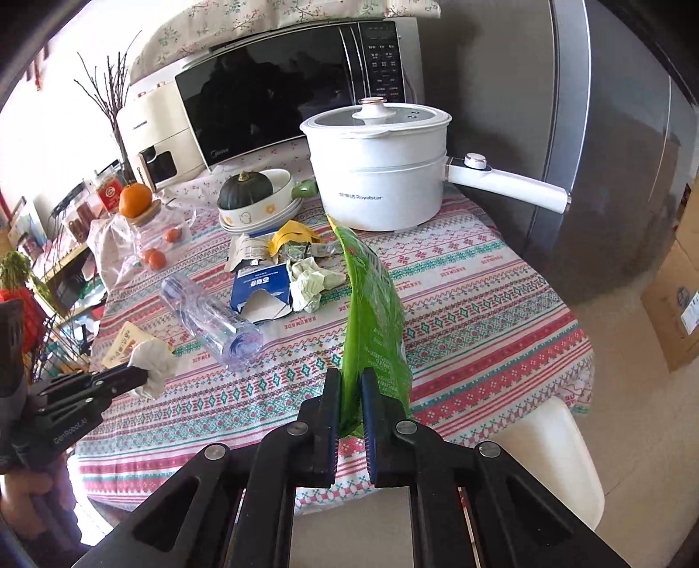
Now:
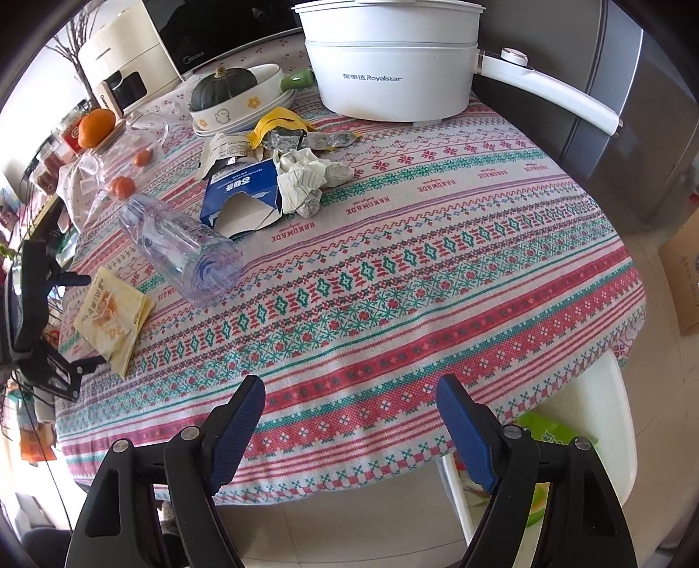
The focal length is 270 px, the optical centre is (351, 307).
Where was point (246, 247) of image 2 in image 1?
[265, 331]
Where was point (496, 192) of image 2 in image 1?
[453, 287]
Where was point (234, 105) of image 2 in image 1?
[255, 210]
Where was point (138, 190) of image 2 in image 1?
[169, 265]
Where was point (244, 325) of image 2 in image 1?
[263, 387]
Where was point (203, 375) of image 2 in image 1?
[230, 420]
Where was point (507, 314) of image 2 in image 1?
[451, 380]
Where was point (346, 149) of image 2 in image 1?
[341, 256]
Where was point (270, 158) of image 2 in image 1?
[283, 263]
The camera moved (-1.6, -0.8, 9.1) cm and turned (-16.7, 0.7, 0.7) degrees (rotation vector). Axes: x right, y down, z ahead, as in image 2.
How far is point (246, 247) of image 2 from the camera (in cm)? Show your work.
Same point in image 1: (265, 331)
Lens distortion: too large to triangulate
Estimated depth: about 22.9 cm
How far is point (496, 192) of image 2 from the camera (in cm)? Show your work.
Same point in image 1: (453, 287)
Lens distortion: too large to triangulate
Estimated depth: about 21.9 cm
